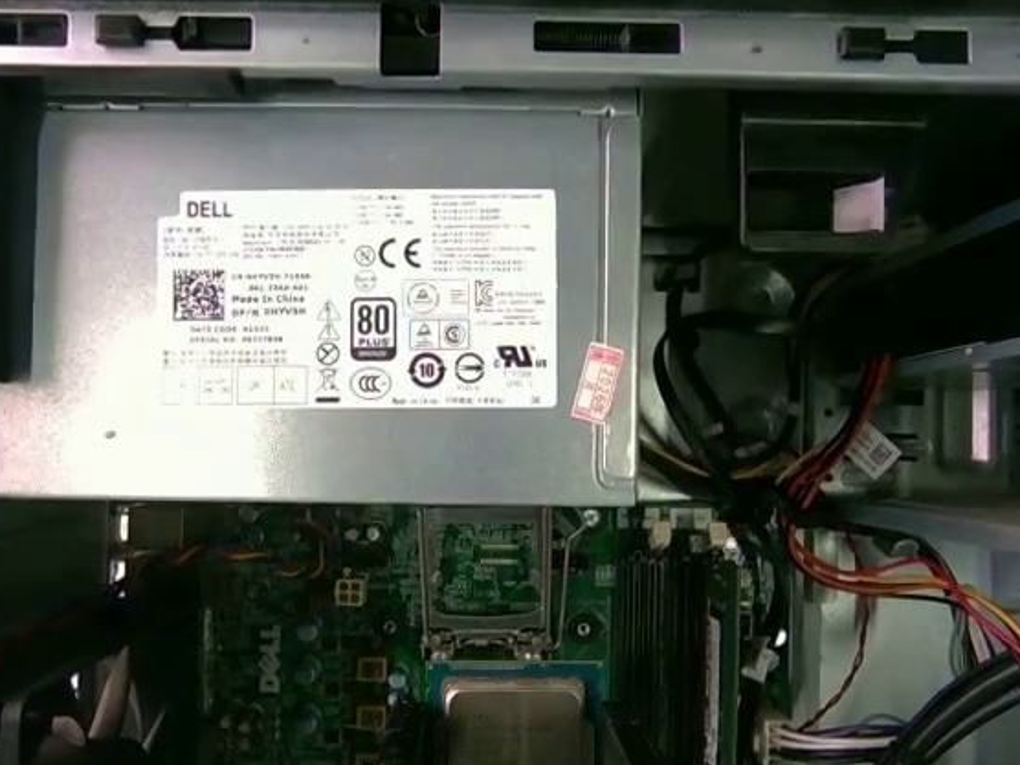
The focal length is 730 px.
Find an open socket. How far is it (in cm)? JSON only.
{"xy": [483, 569], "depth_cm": 28.2}
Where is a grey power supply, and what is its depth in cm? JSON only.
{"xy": [310, 290], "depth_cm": 14.1}
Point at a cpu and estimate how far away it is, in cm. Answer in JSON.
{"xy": [514, 751], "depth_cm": 15.2}
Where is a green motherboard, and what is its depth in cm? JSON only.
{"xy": [281, 620], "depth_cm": 28.2}
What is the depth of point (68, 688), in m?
0.163
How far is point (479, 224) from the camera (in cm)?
14.1
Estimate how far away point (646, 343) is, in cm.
29.2
